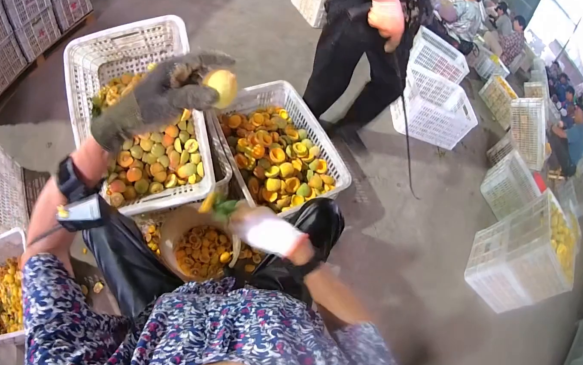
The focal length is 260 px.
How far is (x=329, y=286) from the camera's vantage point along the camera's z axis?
16.67 inches

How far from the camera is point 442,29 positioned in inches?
78.84

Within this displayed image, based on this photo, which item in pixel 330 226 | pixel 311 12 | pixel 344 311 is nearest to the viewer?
pixel 344 311

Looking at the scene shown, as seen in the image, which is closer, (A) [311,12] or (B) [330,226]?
(B) [330,226]

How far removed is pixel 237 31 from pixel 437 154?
165.0cm

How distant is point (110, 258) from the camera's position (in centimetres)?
47.2

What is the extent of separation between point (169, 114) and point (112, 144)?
0.081m

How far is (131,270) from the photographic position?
1.644ft

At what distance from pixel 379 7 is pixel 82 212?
0.679 metres

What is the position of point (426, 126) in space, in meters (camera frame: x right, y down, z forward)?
(0.882, -0.332, 1.513)

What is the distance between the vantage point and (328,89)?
102.0 cm

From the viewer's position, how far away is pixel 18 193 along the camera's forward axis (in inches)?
30.07

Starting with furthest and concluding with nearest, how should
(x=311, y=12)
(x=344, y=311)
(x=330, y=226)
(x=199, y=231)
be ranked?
(x=311, y=12)
(x=199, y=231)
(x=330, y=226)
(x=344, y=311)

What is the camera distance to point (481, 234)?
1381mm

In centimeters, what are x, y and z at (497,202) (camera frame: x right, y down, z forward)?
(152.3, 19.3, 149.2)

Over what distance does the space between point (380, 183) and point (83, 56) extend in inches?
55.70

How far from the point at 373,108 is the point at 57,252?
1.269 m

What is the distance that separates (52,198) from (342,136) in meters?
1.305

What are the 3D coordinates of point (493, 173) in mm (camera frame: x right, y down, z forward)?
(1564, -9, 1575)

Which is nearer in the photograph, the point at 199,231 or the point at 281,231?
the point at 281,231

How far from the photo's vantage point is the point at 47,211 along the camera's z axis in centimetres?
21.9

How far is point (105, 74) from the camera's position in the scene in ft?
2.436
